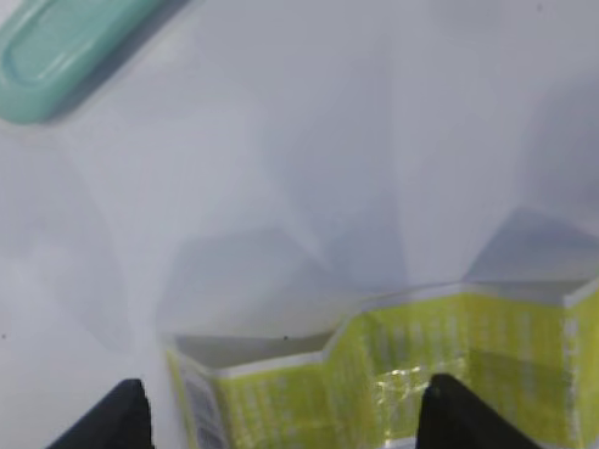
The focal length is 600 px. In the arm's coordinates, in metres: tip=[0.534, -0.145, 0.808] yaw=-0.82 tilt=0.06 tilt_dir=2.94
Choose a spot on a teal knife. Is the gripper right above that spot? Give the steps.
Teal knife: at (54, 55)
Going straight down, the gripper lands at: (280, 394)
Offset right in the image: about -0.041 m
Offset up in the image: about 0.063 m
Image right, in the arm's axes = (cos(yaw), sin(yaw)) = (cos(-0.82), sin(-0.82)) = (0.682, -0.731)
Image up, in the arm's axes = (-sin(yaw), cos(yaw)) = (0.731, 0.682)
Move = offset right * image right + offset up * image up = -0.041 * (0.682, -0.731) + 0.063 * (0.731, 0.682) = (0.018, 0.073) m
New position = tip + move = (0.534, -0.145) + (0.018, 0.073) = (0.552, -0.072) m
Length of the move = sqrt(0.018^2 + 0.073^2) = 0.075 m
Lined up (within 0.02 m)? 0.075 >= 0.02, so no
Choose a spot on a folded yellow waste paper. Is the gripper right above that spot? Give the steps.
Folded yellow waste paper: at (406, 389)
Going straight down, the gripper lands at: (280, 394)
Offset right in the image: about 0.028 m
Offset up in the image: about -0.007 m
Image right, in the arm's axes = (cos(yaw), sin(yaw)) = (cos(-0.82), sin(-0.82)) = (0.682, -0.731)
Image up, in the arm's axes = (-sin(yaw), cos(yaw)) = (0.731, 0.682)
Move = offset right * image right + offset up * image up = 0.028 * (0.682, -0.731) + (-0.007) * (0.731, 0.682) = (0.014, -0.025) m
New position = tip + move = (0.534, -0.145) + (0.014, -0.025) = (0.548, -0.170) m
Length of the move = sqrt(0.014^2 + (-0.025)^2) = 0.029 m
Lined up (within 0.02 m)? 0.029 >= 0.02, so no
